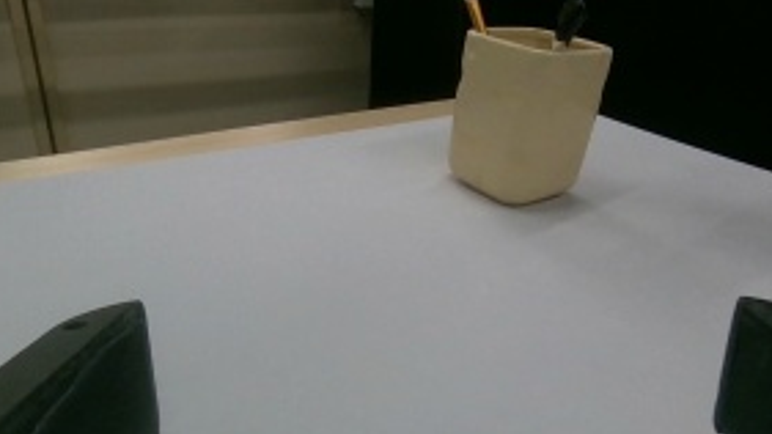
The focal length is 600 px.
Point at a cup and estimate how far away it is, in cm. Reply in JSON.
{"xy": [531, 83], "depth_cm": 38.5}
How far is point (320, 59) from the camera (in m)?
1.74
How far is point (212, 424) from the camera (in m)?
0.23
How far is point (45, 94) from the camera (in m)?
1.34
